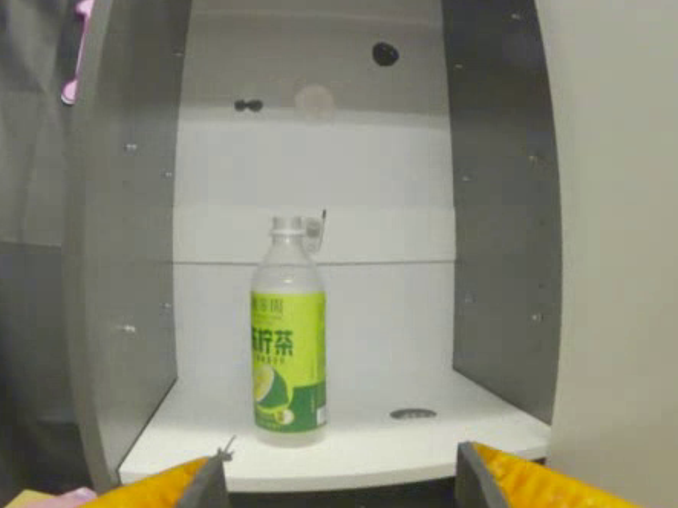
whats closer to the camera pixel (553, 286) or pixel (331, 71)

Pixel (553, 286).

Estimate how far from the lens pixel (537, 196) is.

About 16.9 inches.

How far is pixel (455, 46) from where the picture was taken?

About 24.0 inches.

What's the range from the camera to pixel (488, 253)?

About 21.8 inches.

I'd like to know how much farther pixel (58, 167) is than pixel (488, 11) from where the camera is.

About 18.5 inches.

